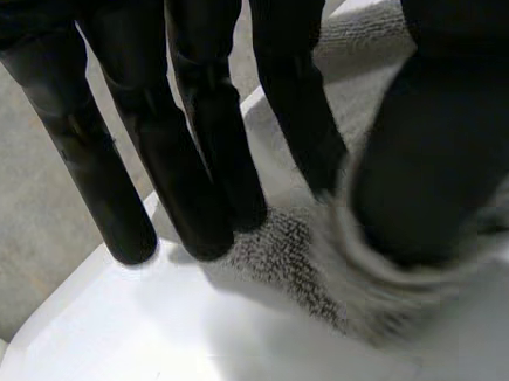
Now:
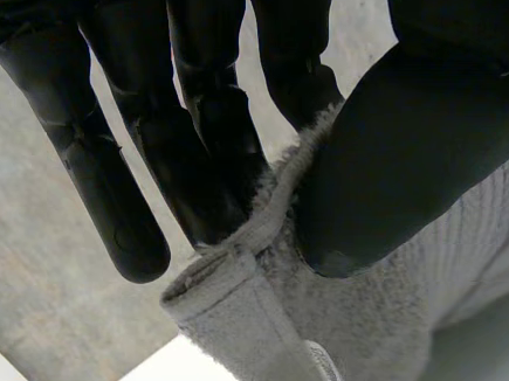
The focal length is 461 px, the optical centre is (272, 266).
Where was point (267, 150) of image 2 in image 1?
hidden
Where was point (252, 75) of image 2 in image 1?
out of view
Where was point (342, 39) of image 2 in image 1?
out of view
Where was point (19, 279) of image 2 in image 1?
out of view
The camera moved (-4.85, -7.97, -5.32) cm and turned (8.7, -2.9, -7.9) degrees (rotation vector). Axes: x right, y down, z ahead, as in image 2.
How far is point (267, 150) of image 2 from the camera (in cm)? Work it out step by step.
Match in image 1: hidden, so can't triangulate
Depth by eye ≈ 69.6 cm
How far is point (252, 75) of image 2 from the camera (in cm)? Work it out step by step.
Match in image 1: out of view, so can't triangulate
Depth by eye ≈ 66.7 cm
